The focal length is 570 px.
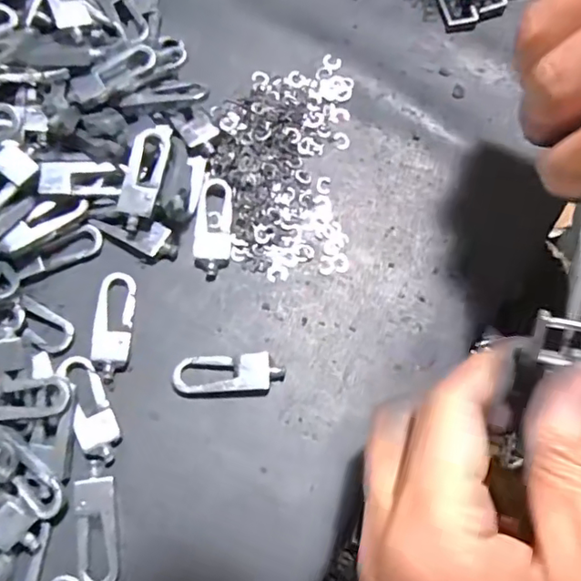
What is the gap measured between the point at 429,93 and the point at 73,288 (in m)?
0.187

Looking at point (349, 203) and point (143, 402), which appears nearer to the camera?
point (143, 402)

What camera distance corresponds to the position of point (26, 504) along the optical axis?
0.659ft

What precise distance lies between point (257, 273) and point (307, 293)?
23mm

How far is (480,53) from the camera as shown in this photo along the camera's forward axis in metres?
0.283

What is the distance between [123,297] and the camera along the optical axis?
0.237 metres

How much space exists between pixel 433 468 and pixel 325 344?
3.52 inches

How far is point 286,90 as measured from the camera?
0.878 ft

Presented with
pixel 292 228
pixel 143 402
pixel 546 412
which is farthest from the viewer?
pixel 292 228

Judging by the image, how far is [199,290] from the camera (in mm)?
240

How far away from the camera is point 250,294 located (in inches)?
9.45

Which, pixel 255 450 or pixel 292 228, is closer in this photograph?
pixel 255 450

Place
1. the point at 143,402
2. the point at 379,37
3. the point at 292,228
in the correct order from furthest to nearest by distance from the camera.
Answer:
the point at 379,37, the point at 292,228, the point at 143,402

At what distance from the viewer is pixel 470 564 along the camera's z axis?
13.6 cm

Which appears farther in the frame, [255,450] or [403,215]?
[403,215]

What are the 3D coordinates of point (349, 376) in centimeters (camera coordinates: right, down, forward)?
(2.4, 3.5, 23.2)

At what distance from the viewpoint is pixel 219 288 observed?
241 millimetres

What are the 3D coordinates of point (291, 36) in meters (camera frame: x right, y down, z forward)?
(0.001, -0.123, 0.279)

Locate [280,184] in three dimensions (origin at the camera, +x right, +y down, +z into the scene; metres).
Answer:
(-0.004, -0.047, 0.253)

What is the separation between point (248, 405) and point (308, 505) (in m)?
0.045

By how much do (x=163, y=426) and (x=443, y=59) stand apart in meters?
0.216

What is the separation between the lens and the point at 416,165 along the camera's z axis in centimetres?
26.3
